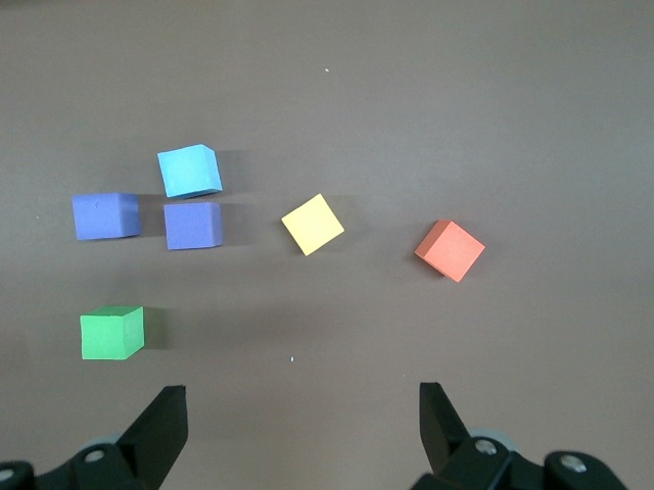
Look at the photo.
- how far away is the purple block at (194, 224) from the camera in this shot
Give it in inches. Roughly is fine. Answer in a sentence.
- Along the camera's viewing axis, the purple block at (194, 224) is 21 inches out.
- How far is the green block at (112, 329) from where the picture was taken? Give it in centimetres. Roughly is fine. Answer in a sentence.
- In this image, the depth of the green block at (112, 329) is roughly 53 centimetres.
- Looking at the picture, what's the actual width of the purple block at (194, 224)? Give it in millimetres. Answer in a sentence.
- For the purple block at (194, 224), the width is 72 millimetres.
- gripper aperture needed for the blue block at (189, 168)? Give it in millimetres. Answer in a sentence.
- The blue block at (189, 168) is approximately 72 millimetres in width.
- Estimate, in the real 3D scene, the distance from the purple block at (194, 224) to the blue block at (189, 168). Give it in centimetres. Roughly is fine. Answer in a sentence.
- The segment joining the purple block at (194, 224) and the blue block at (189, 168) has a length of 7 centimetres.
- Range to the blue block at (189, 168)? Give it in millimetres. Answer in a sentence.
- The blue block at (189, 168) has a depth from the camera of 520 millimetres.
